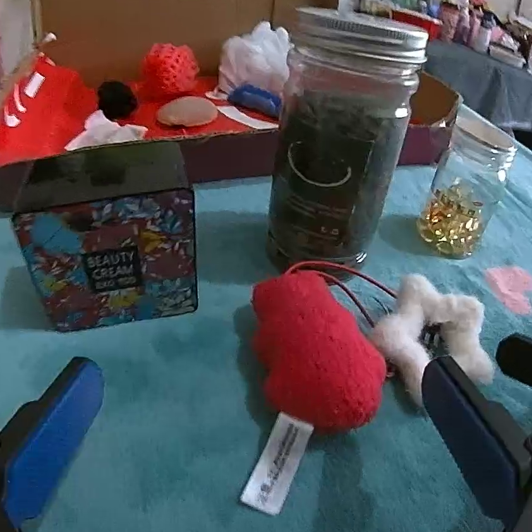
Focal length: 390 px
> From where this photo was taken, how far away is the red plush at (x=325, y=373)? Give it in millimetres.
123 mm
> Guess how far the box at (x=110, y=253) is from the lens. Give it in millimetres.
138 mm
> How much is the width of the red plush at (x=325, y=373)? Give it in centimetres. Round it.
4 cm
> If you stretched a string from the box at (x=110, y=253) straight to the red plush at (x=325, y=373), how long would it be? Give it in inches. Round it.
3 in
